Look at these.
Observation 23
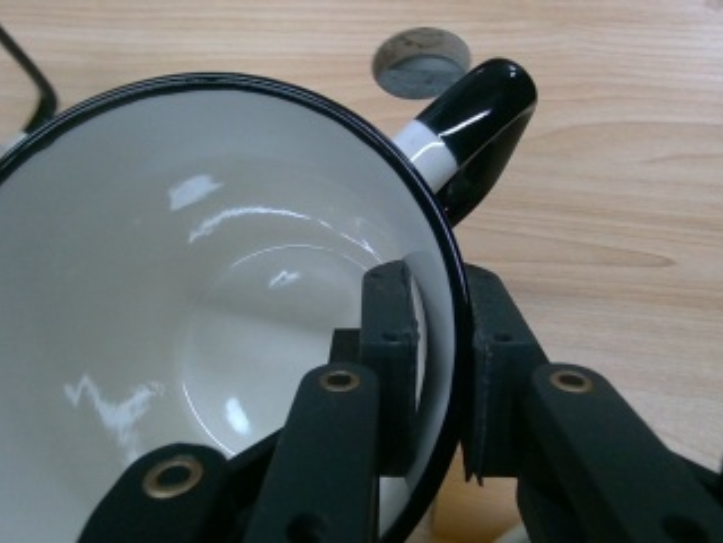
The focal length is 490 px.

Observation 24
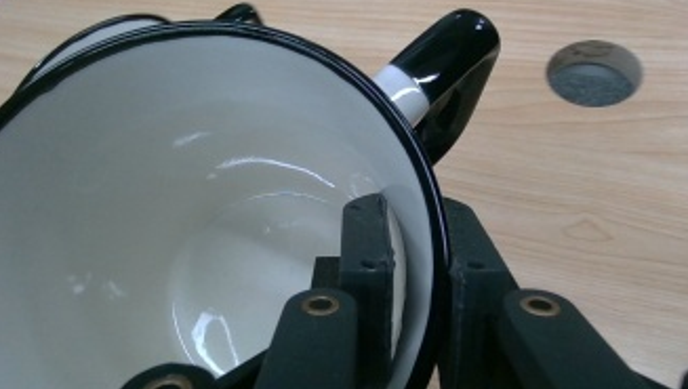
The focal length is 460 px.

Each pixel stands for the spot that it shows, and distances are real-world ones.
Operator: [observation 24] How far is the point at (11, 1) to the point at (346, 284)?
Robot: ~55.2 centimeters
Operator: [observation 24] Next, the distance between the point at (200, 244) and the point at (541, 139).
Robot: ~18.2 centimeters
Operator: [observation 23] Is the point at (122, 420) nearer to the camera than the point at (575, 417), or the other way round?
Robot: The point at (575, 417)
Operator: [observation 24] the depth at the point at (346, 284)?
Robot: ~7.4 centimeters
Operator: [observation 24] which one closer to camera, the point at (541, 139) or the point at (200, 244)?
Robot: The point at (200, 244)
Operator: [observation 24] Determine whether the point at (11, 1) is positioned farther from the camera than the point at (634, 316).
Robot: Yes
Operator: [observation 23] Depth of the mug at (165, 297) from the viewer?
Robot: ~13.1 centimeters
